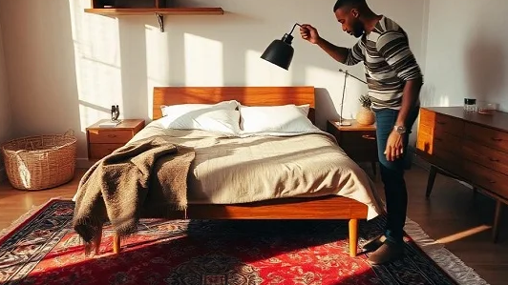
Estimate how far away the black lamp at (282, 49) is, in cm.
245.5
